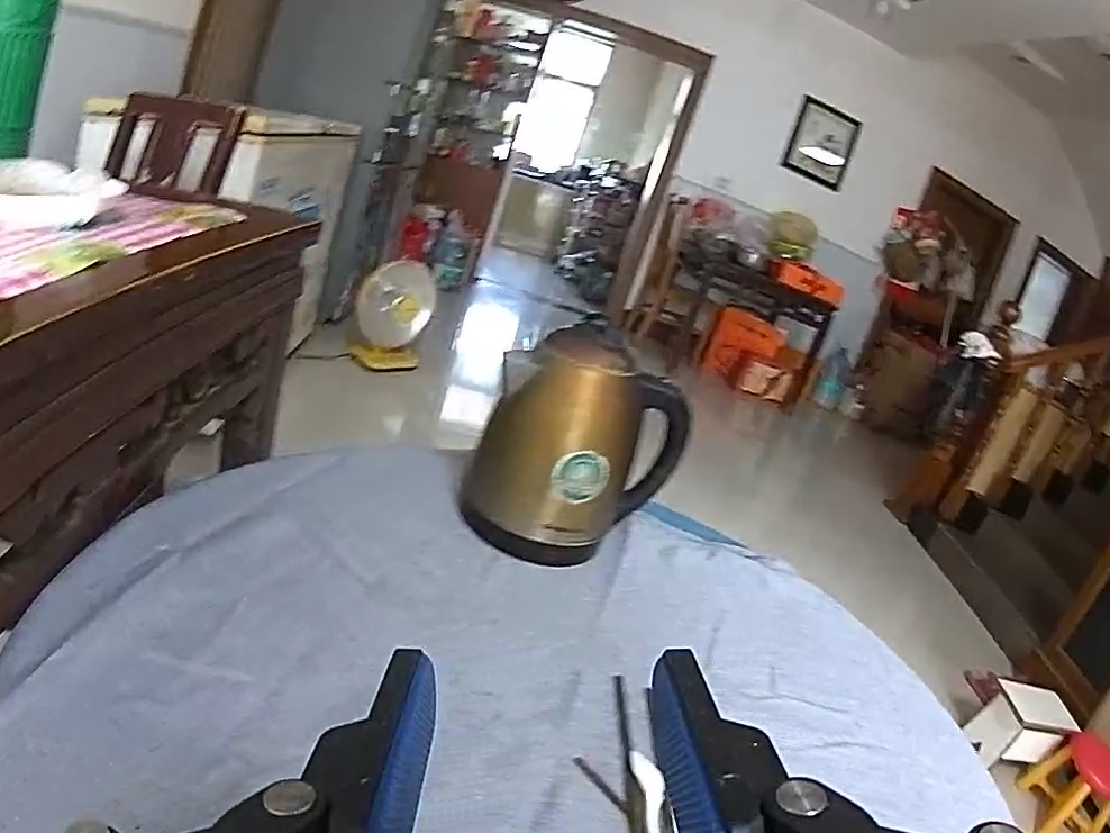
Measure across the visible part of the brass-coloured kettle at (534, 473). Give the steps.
Physical span ≈ 22.4 cm
Opposite edges: (478, 535), (636, 364)
Span in the image = √((636 - 478)² + (535 - 364)²) = 233 px
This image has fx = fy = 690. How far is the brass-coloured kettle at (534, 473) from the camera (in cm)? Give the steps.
Depth = focal length · physical span / span in the image = 690 · 22.4 / 233 = 66.3 cm
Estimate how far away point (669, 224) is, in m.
4.357
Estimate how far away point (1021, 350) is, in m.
2.638
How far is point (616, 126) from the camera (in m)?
4.264
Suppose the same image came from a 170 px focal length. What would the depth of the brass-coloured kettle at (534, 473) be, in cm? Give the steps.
Depth = focal length · physical span / span in the image = 170 · 22.4 / 233 = 16.3 cm
